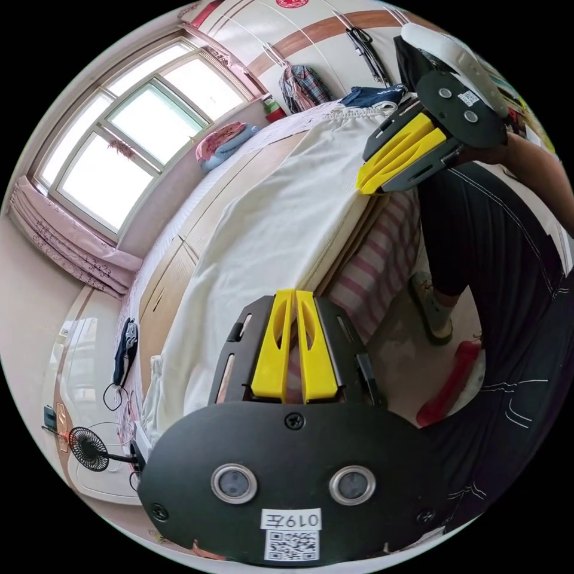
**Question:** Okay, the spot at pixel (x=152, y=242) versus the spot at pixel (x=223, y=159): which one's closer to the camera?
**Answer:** the spot at pixel (x=223, y=159)

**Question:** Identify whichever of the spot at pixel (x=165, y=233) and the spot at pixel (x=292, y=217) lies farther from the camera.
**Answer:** the spot at pixel (x=165, y=233)

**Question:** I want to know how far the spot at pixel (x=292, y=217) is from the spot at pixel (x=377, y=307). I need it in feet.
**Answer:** 1.1 ft

